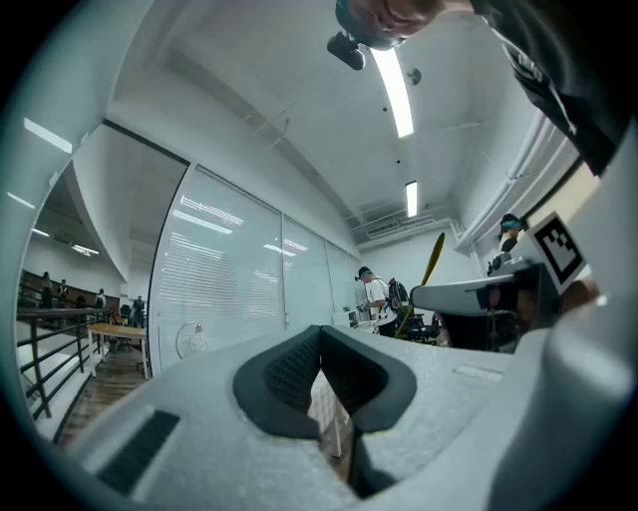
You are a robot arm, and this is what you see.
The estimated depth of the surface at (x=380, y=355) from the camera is 6.1 centimeters.
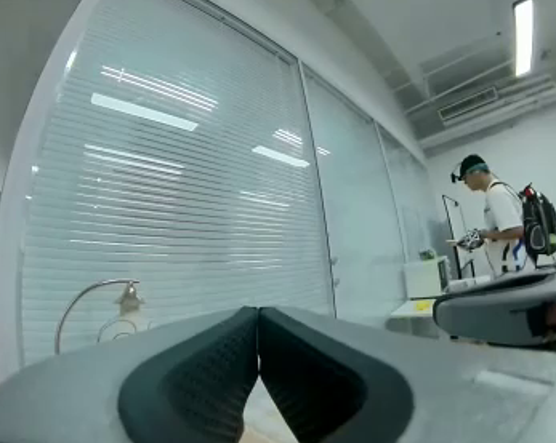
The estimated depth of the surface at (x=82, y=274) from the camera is 44.0 centimeters.
